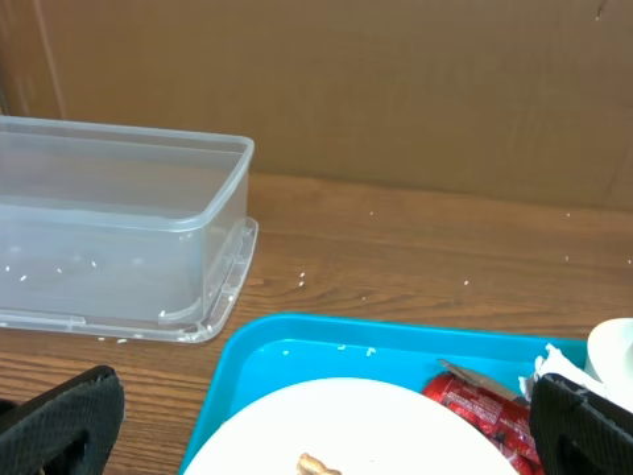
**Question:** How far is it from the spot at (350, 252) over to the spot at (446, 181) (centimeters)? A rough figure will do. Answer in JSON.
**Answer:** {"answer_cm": 23}

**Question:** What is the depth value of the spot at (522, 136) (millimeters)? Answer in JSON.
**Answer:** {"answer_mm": 556}

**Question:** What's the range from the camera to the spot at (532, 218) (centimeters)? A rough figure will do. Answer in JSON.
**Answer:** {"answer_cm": 55}

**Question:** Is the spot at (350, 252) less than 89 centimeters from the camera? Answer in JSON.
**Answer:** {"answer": true}

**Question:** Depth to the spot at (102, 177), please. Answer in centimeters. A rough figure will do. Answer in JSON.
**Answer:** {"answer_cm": 45}

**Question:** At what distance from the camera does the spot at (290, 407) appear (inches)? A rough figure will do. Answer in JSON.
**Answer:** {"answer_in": 10}

